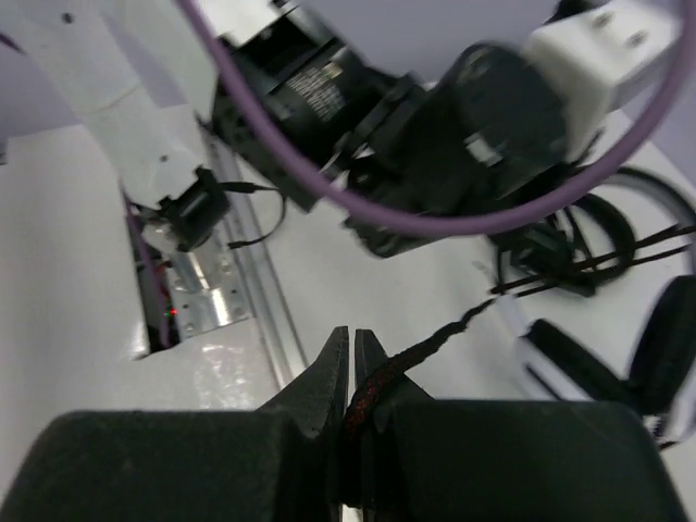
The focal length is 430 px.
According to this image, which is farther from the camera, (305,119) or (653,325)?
(653,325)

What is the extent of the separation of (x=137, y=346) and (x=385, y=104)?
435 mm

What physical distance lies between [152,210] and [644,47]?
398 mm

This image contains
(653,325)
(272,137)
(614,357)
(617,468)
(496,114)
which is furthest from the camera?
(614,357)

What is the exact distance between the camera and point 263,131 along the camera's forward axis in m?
0.19

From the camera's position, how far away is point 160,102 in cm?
66.9

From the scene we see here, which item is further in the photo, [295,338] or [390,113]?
[295,338]

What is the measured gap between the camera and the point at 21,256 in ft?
1.77

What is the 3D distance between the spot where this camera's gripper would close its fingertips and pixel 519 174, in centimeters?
8.8

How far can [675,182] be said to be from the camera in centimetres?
70.4

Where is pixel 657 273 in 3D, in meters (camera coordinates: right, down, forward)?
(0.439, 0.014, 0.611)

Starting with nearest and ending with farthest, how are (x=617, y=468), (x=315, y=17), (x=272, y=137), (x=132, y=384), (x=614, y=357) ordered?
(x=617, y=468)
(x=272, y=137)
(x=315, y=17)
(x=132, y=384)
(x=614, y=357)

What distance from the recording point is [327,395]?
3.28 inches

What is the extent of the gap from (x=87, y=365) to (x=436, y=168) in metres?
0.48

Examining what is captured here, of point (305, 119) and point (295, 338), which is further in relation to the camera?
point (295, 338)

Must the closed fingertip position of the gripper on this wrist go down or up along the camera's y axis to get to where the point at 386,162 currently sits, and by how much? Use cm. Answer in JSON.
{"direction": "up", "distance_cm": 7.1}

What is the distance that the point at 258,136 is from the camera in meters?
0.21

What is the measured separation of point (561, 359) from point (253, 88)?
0.913 ft

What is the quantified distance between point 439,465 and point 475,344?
533 millimetres

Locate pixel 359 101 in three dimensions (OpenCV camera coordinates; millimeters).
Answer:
(3, -81, 214)

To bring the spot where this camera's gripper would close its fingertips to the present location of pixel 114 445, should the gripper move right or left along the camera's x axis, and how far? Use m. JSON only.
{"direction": "left", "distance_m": 0.016}

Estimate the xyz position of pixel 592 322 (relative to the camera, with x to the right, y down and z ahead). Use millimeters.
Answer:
(317, 78, 564)

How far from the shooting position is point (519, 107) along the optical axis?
0.536 feet

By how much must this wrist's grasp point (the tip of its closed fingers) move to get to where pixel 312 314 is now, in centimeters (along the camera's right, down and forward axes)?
(-4.9, 4.1, 39.0)

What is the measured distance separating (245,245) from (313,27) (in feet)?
1.26

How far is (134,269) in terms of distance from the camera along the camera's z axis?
54.3 centimetres

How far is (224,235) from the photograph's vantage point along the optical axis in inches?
22.76
